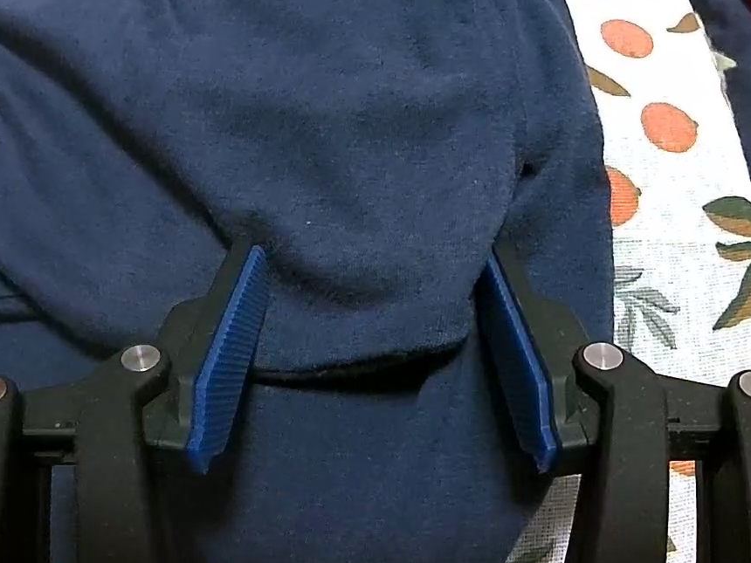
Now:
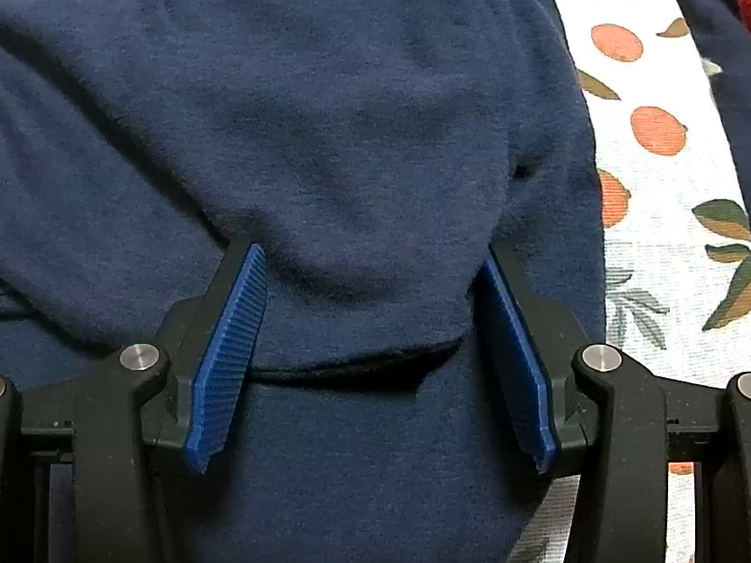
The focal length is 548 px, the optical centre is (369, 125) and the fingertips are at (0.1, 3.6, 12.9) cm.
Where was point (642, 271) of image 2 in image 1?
[651, 270]
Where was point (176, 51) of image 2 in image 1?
[179, 54]
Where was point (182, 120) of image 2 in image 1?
[184, 123]
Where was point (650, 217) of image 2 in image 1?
[660, 215]
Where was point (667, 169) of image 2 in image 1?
[678, 166]
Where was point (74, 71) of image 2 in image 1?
[81, 74]
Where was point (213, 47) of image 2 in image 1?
[215, 50]
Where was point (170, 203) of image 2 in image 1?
[177, 205]
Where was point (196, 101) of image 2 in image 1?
[198, 104]
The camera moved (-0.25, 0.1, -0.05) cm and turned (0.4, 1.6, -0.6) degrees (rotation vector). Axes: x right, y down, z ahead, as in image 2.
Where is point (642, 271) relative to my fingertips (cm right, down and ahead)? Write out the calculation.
Match in image 1: (651, 270)
Lens distortion: too large to triangulate
Depth by eye ~ 15.3 cm
Right of the camera ~ 8.6 cm
Down from the camera ~ 4.6 cm
From the fingertips = (right, down, depth) - fingertips = (8.6, 4.6, 15.3) - (0.1, 3.6, 12.9) = (8.5, 1.0, 2.4) cm
Would the fingertips close on that exact spot? no
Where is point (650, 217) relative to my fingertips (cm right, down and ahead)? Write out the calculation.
Match in image 1: (660, 215)
Lens distortion: too large to triangulate
Depth by eye ~ 16.4 cm
Right of the camera ~ 9.4 cm
Down from the camera ~ 3.1 cm
From the fingertips = (right, down, depth) - fingertips = (9.4, 3.1, 16.4) - (0.1, 3.6, 12.9) = (9.3, -0.5, 3.5) cm
Would the fingertips close on that exact spot? no
